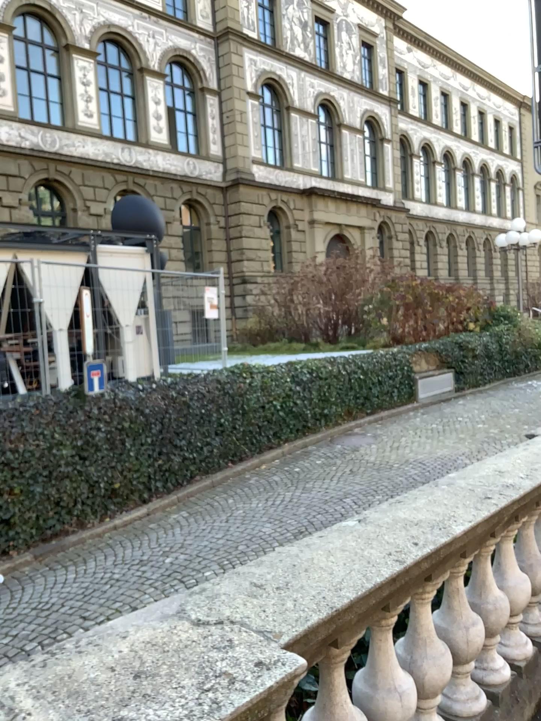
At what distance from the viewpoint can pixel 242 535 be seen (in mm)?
1741

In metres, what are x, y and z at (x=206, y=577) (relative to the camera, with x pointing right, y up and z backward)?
(-0.15, -0.54, -1.45)

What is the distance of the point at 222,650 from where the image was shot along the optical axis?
113 centimetres

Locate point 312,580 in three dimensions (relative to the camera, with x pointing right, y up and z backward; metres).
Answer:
(0.10, -0.54, -1.42)

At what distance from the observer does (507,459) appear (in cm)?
257

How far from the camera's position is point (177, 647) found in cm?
114

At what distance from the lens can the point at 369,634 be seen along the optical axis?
1.80m

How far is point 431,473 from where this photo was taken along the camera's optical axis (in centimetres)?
239

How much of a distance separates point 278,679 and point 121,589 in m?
0.51

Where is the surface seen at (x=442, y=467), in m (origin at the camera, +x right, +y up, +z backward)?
(0.71, -0.47, -2.49)

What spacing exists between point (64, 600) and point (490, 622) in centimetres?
181

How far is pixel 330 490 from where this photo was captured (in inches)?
85.7

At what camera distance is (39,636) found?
1.21m

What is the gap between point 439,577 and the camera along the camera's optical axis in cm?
191
